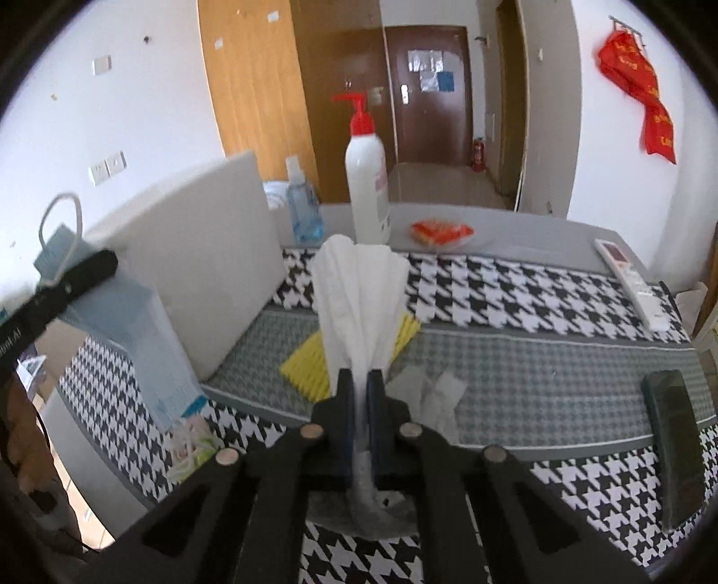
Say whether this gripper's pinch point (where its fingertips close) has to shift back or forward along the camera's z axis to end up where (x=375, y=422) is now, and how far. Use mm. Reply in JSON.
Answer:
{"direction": "back", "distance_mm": 45}

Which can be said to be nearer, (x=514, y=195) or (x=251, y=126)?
(x=251, y=126)

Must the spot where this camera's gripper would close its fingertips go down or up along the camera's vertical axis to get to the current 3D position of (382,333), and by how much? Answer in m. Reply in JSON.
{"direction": "up", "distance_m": 0.023}

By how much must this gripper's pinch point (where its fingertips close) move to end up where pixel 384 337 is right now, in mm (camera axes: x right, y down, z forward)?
(11, -21, 4)

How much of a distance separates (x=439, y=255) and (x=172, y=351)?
0.986 ft

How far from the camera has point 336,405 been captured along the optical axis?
0.091m

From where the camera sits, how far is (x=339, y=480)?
0.212 feet

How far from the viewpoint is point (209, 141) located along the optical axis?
1.187 metres

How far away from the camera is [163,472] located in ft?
0.510

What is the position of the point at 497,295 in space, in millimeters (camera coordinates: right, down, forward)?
(147, -11, 265)

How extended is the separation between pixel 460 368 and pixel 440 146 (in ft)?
12.284

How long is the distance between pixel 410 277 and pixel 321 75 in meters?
1.527

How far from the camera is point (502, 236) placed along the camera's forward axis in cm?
35.1

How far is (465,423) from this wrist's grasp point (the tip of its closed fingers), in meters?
0.100

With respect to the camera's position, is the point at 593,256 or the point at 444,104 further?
the point at 444,104

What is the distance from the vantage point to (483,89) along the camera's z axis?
237.3 centimetres

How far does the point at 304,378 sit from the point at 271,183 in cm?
145.6

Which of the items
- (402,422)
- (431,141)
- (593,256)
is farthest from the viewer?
(431,141)

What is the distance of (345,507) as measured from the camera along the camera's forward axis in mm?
88

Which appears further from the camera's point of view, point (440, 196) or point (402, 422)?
point (440, 196)

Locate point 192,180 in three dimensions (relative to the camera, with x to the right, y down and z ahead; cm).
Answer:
(-13.2, -9.9, 17.2)

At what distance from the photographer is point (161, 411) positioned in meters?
0.116

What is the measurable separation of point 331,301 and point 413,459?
86mm

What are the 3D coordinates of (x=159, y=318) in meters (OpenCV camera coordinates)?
(-0.130, 0.008, 0.144)

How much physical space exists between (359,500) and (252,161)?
11.09 inches

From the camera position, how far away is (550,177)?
44.02 inches

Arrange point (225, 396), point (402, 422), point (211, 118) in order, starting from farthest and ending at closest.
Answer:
1. point (211, 118)
2. point (225, 396)
3. point (402, 422)
